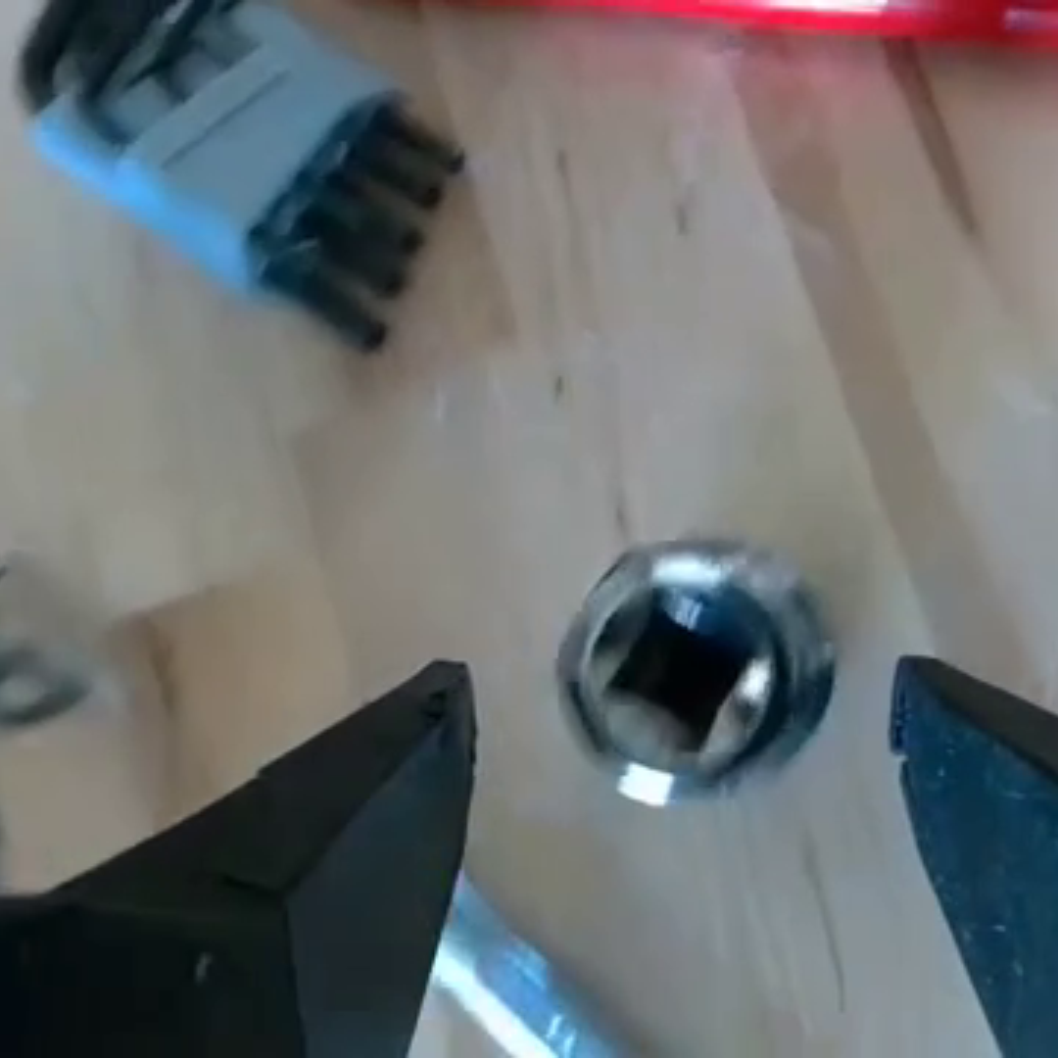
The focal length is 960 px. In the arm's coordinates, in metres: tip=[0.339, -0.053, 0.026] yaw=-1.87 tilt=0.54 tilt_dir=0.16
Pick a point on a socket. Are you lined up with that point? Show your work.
Socket: at (689, 665)
Where the gripper would land: (699, 703)
Error right in the image ≈ 0.003 m
Error up in the image ≈ 0.004 m
Image right, in the arm's axes = (cos(yaw), sin(yaw)) = (cos(-1.87), sin(-1.87)) = (-0.295, -0.956)
Image up, in the arm's axes = (-sin(yaw), cos(yaw)) = (0.956, -0.295)
Move = error right · image right + error up · image up = 0.003 · (-0.295, -0.956) + 0.004 · (0.956, -0.295) = (0.003, -0.004) m
New position = tip + move = (0.339, -0.053) + (0.003, -0.004) = (0.342, -0.057) m
Distance to move = √(0.003² + (-0.004)²) = 0.005 m
Lined up (within 0.02 m)? 0.005 < 0.02, so yes
